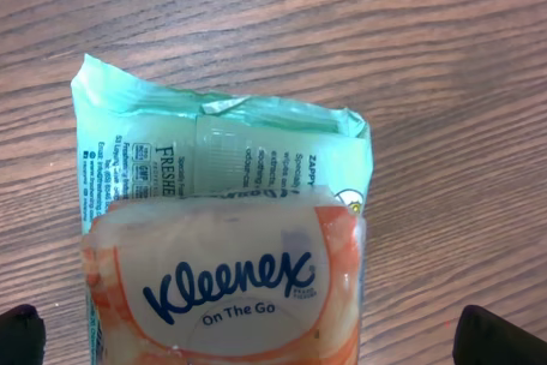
Operator: How much should the claw move across and up or down to aim at the orange Kleenex pack at column 224, row 269?
Robot: 0.3 cm left, then 2.4 cm up
